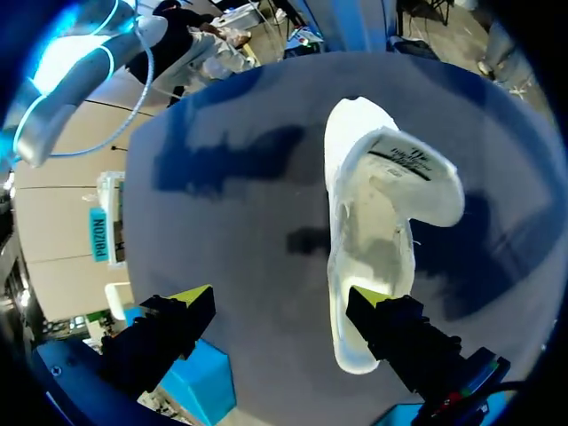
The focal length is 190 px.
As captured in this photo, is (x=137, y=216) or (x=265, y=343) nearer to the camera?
(x=265, y=343)

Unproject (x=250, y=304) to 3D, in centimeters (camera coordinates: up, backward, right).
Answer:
(-15.6, -30.7, -5.7)

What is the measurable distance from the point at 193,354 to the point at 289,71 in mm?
632

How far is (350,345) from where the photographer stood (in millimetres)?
139

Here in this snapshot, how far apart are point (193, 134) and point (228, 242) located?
25.5 centimetres

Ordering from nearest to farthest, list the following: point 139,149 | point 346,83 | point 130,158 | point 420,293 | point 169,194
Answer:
point 420,293
point 346,83
point 169,194
point 139,149
point 130,158

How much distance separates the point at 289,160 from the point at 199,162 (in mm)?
203

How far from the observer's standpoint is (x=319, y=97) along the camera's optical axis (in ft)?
0.780

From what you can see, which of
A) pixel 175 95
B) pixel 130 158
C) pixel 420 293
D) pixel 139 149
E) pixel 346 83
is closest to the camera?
pixel 420 293

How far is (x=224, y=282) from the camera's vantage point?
13.00 inches

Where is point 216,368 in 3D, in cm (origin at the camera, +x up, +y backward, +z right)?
(-34.8, -30.6, -15.2)

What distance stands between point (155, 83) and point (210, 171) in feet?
6.767

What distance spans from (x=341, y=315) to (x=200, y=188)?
1.085ft

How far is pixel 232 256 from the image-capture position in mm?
317

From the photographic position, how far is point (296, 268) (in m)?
0.266

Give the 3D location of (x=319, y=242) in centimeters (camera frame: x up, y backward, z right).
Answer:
(-3.5, -25.0, 5.1)

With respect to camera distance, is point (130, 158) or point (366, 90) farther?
point (130, 158)

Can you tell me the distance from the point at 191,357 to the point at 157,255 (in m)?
0.299

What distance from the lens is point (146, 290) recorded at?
522 millimetres

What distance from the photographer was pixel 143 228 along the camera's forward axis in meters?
0.490

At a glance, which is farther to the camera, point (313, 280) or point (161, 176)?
point (161, 176)

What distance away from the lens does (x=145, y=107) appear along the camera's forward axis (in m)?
1.289

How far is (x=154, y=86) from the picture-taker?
1271 mm
